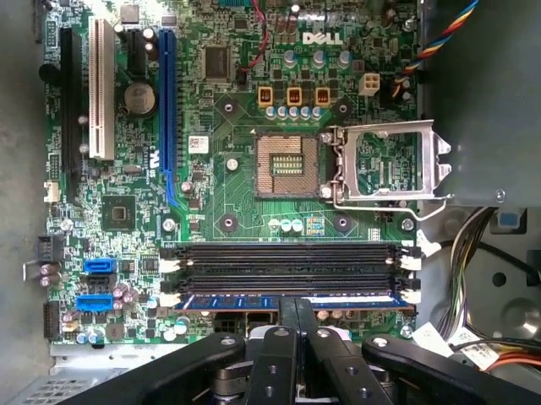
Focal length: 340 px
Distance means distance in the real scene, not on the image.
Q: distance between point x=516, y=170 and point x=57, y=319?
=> ~27 cm
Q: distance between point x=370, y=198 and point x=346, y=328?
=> ~9 cm
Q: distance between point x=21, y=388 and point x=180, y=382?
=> ~18 cm
